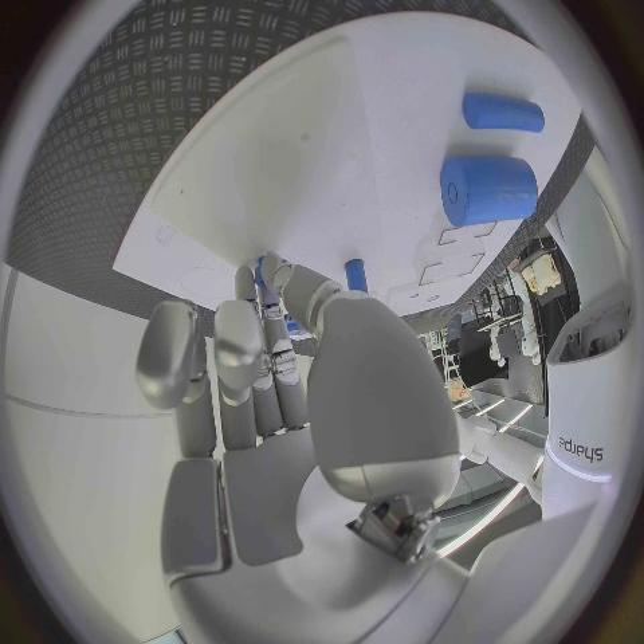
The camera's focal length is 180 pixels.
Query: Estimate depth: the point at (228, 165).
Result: 6.9 cm
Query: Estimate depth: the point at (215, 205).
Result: 8.6 cm
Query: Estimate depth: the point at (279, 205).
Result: 9.5 cm
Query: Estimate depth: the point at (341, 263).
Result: 15.2 cm
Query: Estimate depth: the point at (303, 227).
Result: 11.2 cm
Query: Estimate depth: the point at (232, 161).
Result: 6.8 cm
